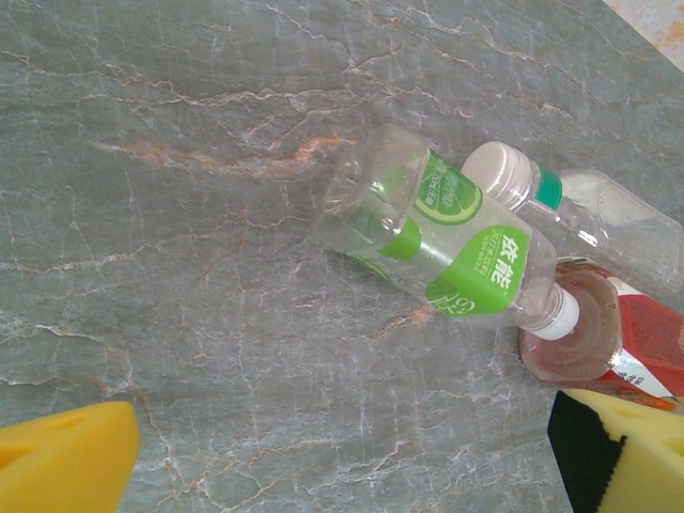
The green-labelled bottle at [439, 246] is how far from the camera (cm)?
That's 18.8 centimeters.

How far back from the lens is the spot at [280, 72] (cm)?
Estimated at 22.6 centimeters.

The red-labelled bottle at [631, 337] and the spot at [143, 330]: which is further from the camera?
The red-labelled bottle at [631, 337], I'd say.

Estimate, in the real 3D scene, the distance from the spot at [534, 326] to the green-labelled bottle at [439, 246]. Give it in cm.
About 9.6 centimeters.

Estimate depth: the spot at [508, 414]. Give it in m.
About 0.265 meters.

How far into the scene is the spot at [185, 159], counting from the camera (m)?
The spot at [185, 159] sits about 0.196 meters away.

